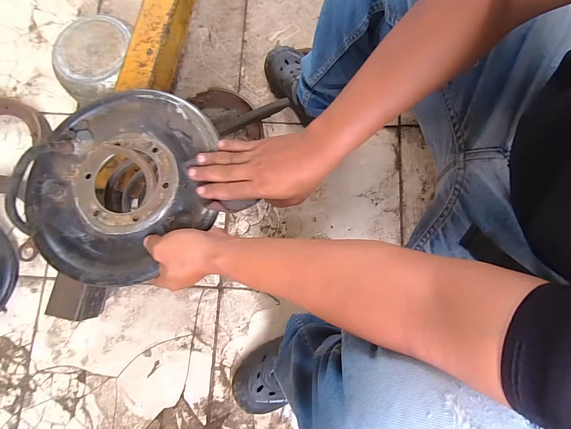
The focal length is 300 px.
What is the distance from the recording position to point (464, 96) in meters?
0.345

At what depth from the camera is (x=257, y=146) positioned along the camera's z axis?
0.377 meters

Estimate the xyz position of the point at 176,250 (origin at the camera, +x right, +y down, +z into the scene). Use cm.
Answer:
(-12.0, 3.9, 32.9)

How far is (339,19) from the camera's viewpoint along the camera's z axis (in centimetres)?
44.4

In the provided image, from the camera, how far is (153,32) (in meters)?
0.599

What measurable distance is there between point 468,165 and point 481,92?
0.081 metres

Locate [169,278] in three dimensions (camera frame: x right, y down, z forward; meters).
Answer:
(-0.132, 0.073, 0.341)

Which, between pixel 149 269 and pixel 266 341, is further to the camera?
pixel 266 341

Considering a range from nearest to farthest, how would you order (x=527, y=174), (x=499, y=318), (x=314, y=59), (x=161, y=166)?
(x=499, y=318), (x=527, y=174), (x=161, y=166), (x=314, y=59)

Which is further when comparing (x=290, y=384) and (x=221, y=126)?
(x=221, y=126)

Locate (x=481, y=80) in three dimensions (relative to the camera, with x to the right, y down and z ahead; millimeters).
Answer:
(217, -148, 329)

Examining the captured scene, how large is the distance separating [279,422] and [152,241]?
490 millimetres

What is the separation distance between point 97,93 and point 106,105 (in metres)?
0.264

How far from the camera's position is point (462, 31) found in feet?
0.837

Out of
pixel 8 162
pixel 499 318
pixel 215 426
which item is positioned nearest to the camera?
pixel 499 318

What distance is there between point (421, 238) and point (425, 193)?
40.9cm

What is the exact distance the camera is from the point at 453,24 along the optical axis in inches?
9.98

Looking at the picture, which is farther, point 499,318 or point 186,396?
point 186,396

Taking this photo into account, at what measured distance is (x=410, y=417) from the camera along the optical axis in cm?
19.1

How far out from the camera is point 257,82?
76.1cm

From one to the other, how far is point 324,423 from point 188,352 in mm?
492

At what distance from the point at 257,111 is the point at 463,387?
0.612 m

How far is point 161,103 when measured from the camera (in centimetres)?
42.2
